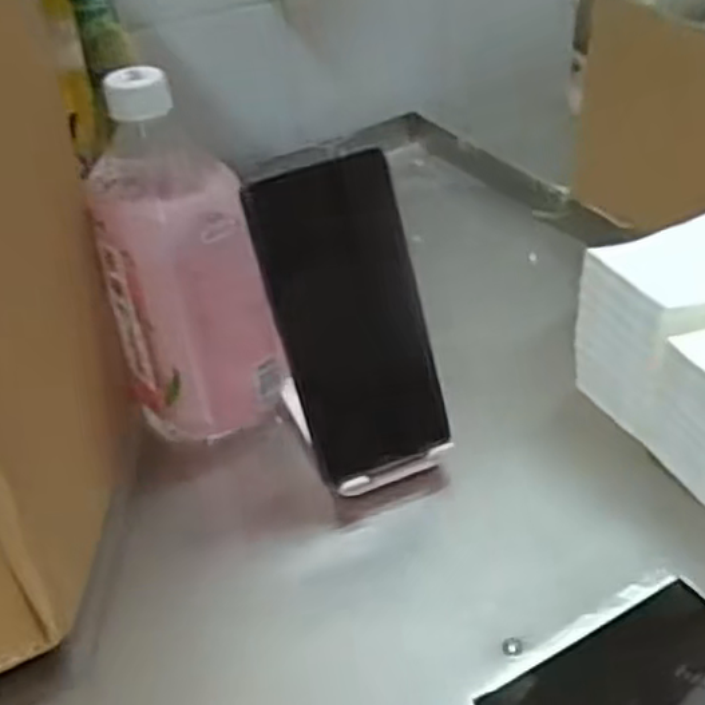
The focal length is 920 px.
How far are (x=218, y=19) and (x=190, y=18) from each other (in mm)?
23

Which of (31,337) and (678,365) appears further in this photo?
(678,365)

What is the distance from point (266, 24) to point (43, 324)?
1.454 ft

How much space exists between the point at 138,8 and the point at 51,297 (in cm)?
38.0

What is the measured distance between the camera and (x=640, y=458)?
1.653 ft

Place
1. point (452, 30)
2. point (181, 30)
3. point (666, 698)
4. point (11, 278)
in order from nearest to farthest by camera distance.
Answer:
point (11, 278) → point (666, 698) → point (181, 30) → point (452, 30)

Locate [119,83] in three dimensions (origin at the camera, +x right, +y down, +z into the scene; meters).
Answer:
(-0.114, -0.131, 0.473)

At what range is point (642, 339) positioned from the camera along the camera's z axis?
18.72 inches

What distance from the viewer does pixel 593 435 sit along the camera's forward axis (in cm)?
52.4

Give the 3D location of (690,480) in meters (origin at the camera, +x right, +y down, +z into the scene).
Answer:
(0.180, 0.068, 0.476)

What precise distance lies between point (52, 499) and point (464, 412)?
0.245 metres

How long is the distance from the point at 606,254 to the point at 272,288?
0.179m

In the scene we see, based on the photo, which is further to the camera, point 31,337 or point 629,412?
point 629,412

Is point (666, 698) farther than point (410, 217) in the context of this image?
No

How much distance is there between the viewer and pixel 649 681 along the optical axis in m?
0.506

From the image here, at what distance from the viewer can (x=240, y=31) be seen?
2.491 ft

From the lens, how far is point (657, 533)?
0.471 meters

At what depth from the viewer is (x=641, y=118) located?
61.8 centimetres

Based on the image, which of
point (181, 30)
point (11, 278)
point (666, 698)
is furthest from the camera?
point (181, 30)

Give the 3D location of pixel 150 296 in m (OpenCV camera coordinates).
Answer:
(-0.106, -0.028, 0.494)

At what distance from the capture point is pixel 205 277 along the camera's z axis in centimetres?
49.6

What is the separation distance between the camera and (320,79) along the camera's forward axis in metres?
0.801

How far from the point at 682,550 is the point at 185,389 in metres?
0.285
